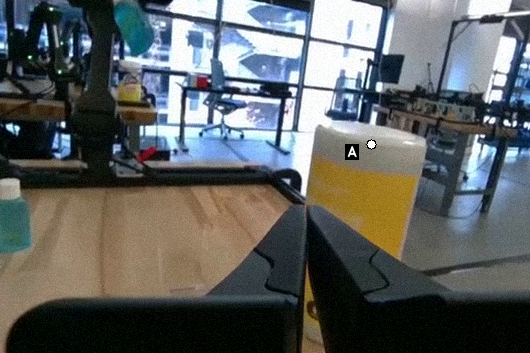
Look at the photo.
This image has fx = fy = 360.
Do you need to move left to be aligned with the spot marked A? Nope.
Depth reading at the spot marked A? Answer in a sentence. The spot marked A sits 30.7 centimetres from the camera.
